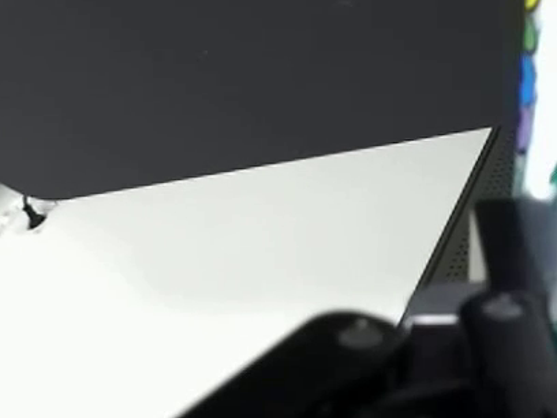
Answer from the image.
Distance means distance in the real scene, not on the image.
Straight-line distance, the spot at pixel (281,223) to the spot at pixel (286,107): 31.0 inches.
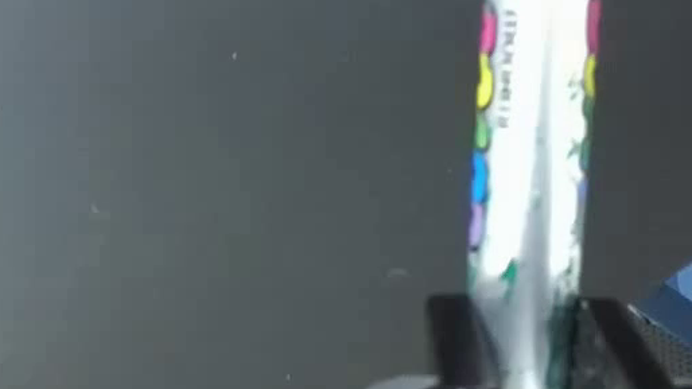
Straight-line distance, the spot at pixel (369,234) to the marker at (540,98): 10.6 inches.
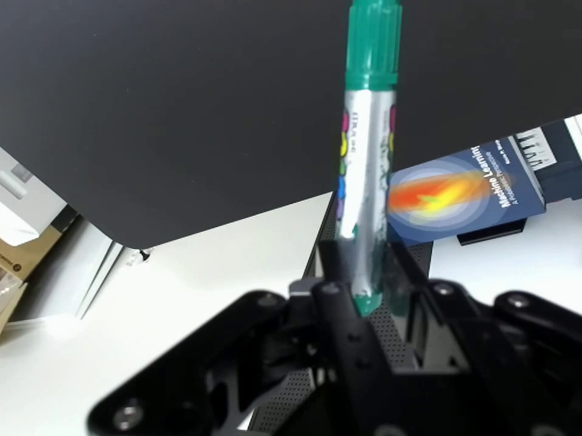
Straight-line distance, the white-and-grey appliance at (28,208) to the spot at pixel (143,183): 40.3 inches.
